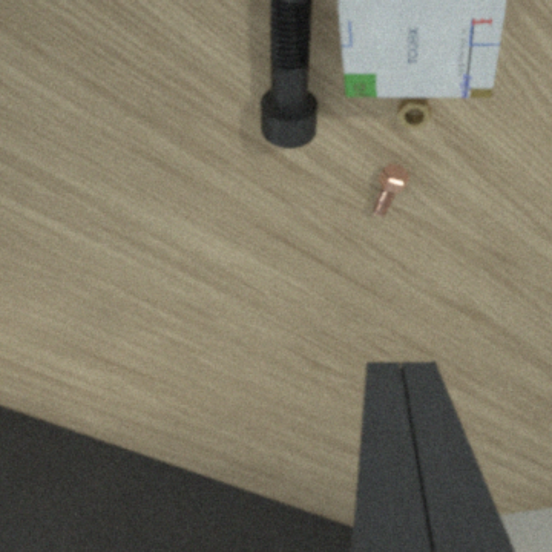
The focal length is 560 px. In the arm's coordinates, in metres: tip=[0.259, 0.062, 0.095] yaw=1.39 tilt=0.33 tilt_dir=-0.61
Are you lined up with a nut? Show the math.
Nut: at (414, 120)
Where the gripper would land: (423, 25)
Error right in the image ≈ 0.003 m
Error up in the image ≈ -0.081 m
Image right, in the arm's axes = (cos(yaw), sin(yaw)) = (cos(1.39), sin(1.39)) = (0.180, 0.984)
Image up, in the arm's axes = (-sin(yaw), cos(yaw)) = (-0.984, 0.180)
Move = error right × image right + error up × image up = 0.003 × (0.180, 0.984) + (-0.081) × (-0.984, 0.180) = (0.080, -0.012) m
New position = tip + move = (0.259, 0.062) + (0.080, -0.012) = (0.339, 0.050) m
Length of the move = √(0.080² + (-0.012)²) = 0.081 m
Lined up (within 0.02 m)? 0.081 ≥ 0.02, so no
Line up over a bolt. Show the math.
Bolt: at (289, 77)
Where the gripper would land: (423, 25)
Error right in the image ≈ -0.062 m
Error up in the image ≈ -0.045 m
Image right, in the arm's axes = (cos(yaw), sin(yaw)) = (cos(1.39), sin(1.39)) = (0.180, 0.984)
Image up, in the arm's axes = (-sin(yaw), cos(yaw)) = (-0.984, 0.180)
Move = error right × image right + error up × image up = -0.062 × (0.180, 0.984) + (-0.045) × (-0.984, 0.180) = (0.033, -0.069) m
New position = tip + move = (0.259, 0.062) + (0.033, -0.069) = (0.292, -0.007) m
Length of the move = √(0.033² + (-0.069)²) = 0.076 m
Lined up before the move (within 0.02 m)? 0.076 ≥ 0.02, so no
